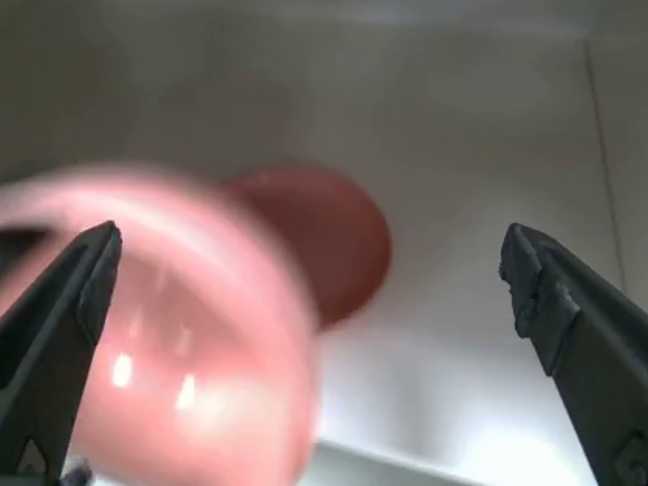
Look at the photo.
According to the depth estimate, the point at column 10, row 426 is seven centimetres from the camera.
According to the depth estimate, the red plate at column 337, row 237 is thirty-six centimetres from the camera.
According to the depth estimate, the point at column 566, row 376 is ten centimetres from the camera.
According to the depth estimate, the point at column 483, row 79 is forty-eight centimetres from the camera.
